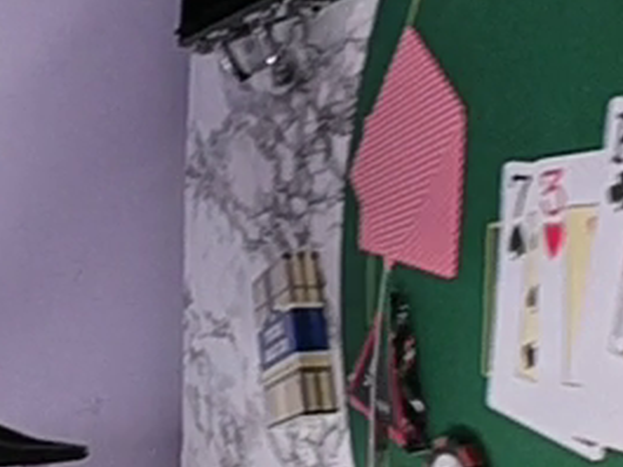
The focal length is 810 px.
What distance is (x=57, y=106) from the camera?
756mm

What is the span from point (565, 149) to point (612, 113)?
24 millimetres

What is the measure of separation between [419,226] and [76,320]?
55.1 cm

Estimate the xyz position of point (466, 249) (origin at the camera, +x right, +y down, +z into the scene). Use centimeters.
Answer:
(5.8, 0.6, 30.0)

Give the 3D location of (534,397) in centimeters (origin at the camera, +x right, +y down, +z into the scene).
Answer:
(7.3, 5.5, 25.8)

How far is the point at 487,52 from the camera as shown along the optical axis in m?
0.28

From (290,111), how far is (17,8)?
0.39 m

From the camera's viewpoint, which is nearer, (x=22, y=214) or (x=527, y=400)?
(x=527, y=400)

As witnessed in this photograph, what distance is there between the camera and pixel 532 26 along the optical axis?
0.844 ft

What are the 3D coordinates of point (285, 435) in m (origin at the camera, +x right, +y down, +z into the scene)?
(-0.017, 0.127, 0.500)

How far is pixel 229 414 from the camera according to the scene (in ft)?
2.05

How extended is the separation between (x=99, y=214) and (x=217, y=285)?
0.20m

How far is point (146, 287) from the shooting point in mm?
816

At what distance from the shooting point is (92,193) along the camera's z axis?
782 mm

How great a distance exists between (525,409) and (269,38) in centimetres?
28.4

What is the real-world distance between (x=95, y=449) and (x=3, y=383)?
0.12 m

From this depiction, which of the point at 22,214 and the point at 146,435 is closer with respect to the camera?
the point at 22,214

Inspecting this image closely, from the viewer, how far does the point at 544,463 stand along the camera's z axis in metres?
0.25

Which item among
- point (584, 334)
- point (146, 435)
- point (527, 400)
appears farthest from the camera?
point (146, 435)

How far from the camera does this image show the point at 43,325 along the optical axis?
0.78 metres

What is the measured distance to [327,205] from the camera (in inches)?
17.06

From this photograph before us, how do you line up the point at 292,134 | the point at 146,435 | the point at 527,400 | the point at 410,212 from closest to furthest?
the point at 527,400, the point at 410,212, the point at 292,134, the point at 146,435

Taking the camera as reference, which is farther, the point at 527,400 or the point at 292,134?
the point at 292,134
